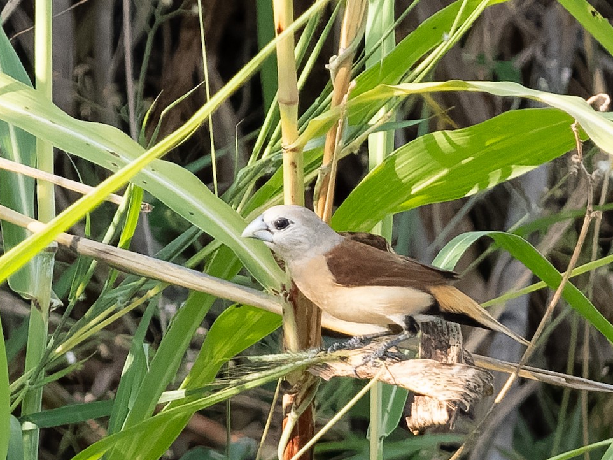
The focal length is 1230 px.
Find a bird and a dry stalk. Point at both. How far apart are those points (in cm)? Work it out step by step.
Bird: at (363, 276), depth ≈ 46.8 cm
Dry stalk: at (246, 297), depth ≈ 43.5 cm
Gap in the image plane ≈ 4.4 cm
Depth gap = 46.8 - 43.5 = 3.3 cm
Straight-line distance = √(gap in the image plane² + depth gap²) = √(4.4² + 3.3²) = 5.5 cm
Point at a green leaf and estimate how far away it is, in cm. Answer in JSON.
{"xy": [104, 153], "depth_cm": 42.7}
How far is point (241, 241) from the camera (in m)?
0.438
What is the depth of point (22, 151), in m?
0.510
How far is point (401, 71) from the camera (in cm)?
45.5
